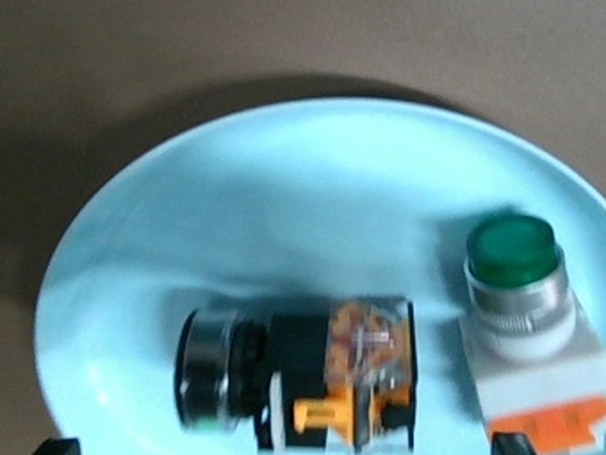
If this photo were flipped vertically, which side would the green cap at (512, 250) be on, left or right? Return JSON.
=> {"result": "right"}
Bucketing x into two bins where bin 0 is the right half, which does the green cap at (512, 250) fall in, column 0 or column 1? Return JSON.
=> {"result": "column 0"}
